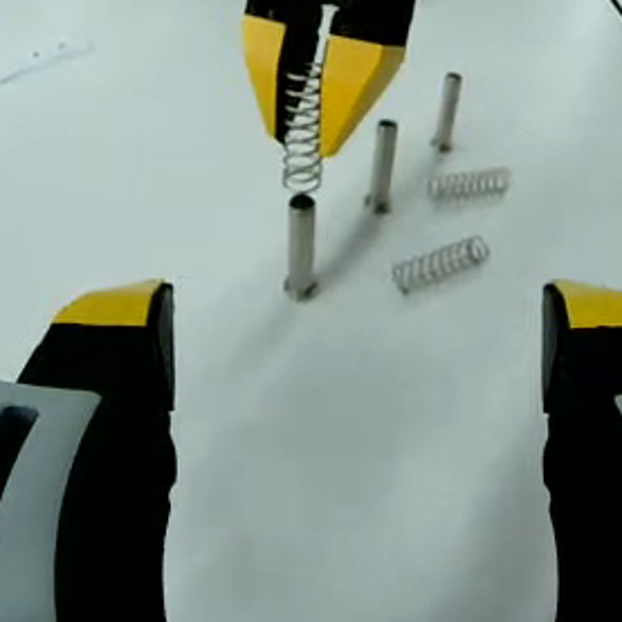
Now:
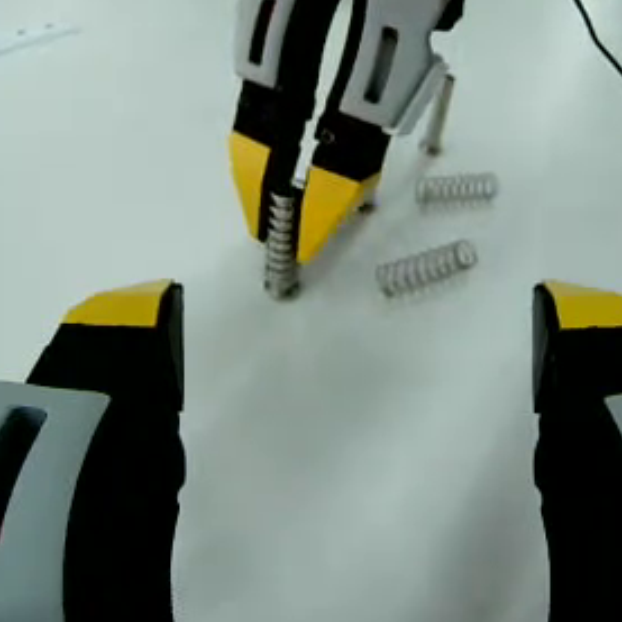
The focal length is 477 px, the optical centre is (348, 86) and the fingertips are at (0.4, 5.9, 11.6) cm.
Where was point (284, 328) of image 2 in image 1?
[301, 329]
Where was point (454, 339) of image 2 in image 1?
[467, 331]
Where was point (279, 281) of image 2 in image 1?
[298, 282]
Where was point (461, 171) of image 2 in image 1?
[472, 168]
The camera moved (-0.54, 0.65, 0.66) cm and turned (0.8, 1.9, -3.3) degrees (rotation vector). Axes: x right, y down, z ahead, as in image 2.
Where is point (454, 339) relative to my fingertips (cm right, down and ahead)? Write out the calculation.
Match in image 1: (467, 331)
Lens distortion: large, but it mostly cancels out here
With the camera's turn undone = (467, 331) rotated by (-0.8, -1.9, 3.3) degrees = (437, 344)
Shift in x = 437 - 454 = -17 px
Pixels from centre = 437 - 348 = 89 px
Depth = (focal length · move right - pixels from centre · move ahead) / shift = (477 · (-0.54) - 89 · 0.66) / (-17) = (-257.58 - 58.74) / (-17) = -316.32 / (-17) = 18.6 cm
Right of the camera ≈ 4.7 cm
Down from the camera ≈ 11.2 cm
From the fingertips = (right, down, depth) - fingertips = (4.7, 11.2, 18.6) - (0.4, 5.9, 11.6) = (4.3, 5.3, 7.0) cm
Between the fingers? no
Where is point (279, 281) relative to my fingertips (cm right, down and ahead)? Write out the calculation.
Match in image 1: (298, 282)
Lens distortion: too large to triangulate
Estimated depth ≈ 19.8 cm
Right of the camera ≈ -3.1 cm
Down from the camera ≈ 8.7 cm
From the fingertips = (right, down, depth) - fingertips = (-3.1, 8.7, 19.8) - (0.4, 5.9, 11.6) = (-3.5, 2.8, 8.2) cm
Between the fingers? no
